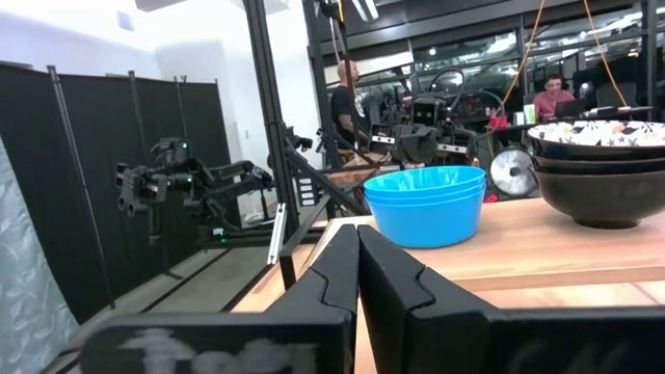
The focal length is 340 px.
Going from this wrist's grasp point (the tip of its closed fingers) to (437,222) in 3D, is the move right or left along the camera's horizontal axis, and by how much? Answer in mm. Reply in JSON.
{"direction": "right", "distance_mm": 85}

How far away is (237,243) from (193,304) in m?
1.943

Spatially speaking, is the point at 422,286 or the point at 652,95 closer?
the point at 422,286

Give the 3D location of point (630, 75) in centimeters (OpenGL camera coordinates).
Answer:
(354.8, 132.0, -396.4)

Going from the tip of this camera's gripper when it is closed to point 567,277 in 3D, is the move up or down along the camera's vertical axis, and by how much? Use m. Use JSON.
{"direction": "down", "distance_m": 0.047}

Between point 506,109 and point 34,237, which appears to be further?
point 506,109

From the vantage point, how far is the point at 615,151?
250 mm

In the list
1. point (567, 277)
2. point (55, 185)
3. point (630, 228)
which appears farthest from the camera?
point (55, 185)

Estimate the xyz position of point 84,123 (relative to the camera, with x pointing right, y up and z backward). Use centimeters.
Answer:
(-185.8, 48.0, -252.5)

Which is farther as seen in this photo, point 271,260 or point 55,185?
point 55,185

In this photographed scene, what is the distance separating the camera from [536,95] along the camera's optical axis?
12.944ft

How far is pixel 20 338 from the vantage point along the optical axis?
6.107 feet

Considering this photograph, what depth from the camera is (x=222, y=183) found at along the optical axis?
3.097ft

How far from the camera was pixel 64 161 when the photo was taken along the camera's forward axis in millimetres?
2354

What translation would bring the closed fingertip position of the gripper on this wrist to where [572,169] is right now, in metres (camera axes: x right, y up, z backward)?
(0.183, 0.032, -0.160)

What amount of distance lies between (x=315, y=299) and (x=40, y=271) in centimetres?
266.4

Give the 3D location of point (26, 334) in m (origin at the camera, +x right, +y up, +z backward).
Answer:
(-1.719, -0.832, -1.893)

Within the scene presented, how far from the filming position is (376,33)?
4.155 metres

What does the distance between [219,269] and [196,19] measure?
2672mm

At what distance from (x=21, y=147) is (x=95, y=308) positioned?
4.009 feet

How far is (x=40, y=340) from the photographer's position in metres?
1.953

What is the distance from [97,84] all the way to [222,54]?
140.2cm

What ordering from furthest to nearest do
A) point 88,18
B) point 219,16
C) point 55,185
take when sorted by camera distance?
point 219,16 → point 88,18 → point 55,185

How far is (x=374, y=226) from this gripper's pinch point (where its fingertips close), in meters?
0.308

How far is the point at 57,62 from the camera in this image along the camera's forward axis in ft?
8.805

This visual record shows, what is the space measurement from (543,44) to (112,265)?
198.61 inches

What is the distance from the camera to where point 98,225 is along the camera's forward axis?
256.3 cm
